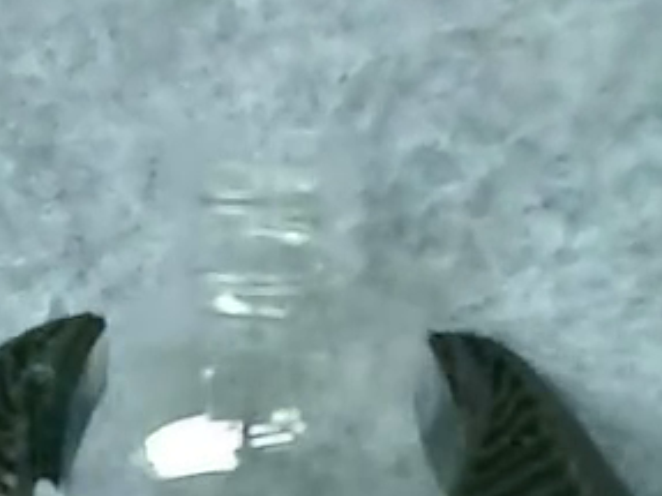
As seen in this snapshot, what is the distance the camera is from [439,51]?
0.353 ft

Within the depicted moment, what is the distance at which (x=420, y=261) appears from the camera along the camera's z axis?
0.385ft

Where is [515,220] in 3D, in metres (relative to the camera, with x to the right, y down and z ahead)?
(0.020, -0.003, 0.112)

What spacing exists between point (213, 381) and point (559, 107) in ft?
0.183

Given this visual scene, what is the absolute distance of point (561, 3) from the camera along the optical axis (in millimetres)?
102

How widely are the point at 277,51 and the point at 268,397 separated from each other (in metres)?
0.044

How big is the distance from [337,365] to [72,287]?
1.44 inches

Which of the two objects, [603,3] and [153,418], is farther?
[153,418]

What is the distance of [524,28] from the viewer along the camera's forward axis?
10.4 cm

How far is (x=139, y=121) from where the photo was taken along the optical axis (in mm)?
122

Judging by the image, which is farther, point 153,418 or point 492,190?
point 153,418

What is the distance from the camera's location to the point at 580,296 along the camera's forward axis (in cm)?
11.3

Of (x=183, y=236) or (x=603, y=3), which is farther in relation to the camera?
(x=183, y=236)

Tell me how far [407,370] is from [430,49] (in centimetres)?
3.8

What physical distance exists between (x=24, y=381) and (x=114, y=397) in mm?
31

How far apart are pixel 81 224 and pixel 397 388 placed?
44 millimetres

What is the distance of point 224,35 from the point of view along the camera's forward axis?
0.115 metres

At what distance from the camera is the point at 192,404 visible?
0.135 metres

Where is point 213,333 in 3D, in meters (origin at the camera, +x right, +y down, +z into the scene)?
(-0.015, 0.011, 0.130)

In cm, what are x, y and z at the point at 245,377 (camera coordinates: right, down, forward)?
(-1.1, 1.6, 13.1)

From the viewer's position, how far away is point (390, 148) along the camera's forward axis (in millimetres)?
113
